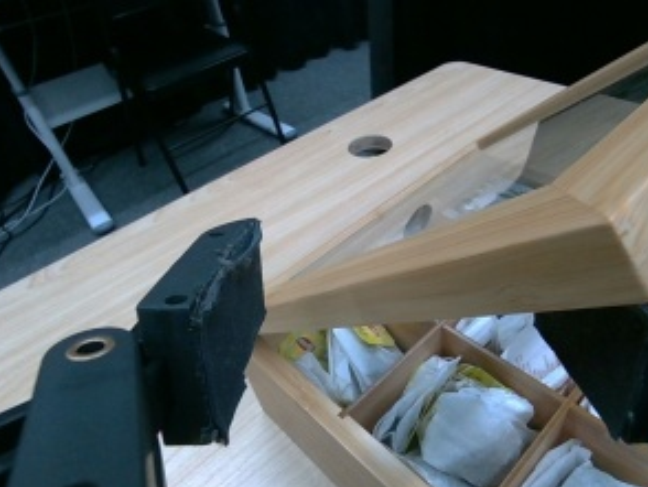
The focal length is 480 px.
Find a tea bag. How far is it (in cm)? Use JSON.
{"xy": [477, 435], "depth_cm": 21.0}
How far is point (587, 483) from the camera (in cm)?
19.8
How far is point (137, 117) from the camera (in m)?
2.000
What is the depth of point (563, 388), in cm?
22.1
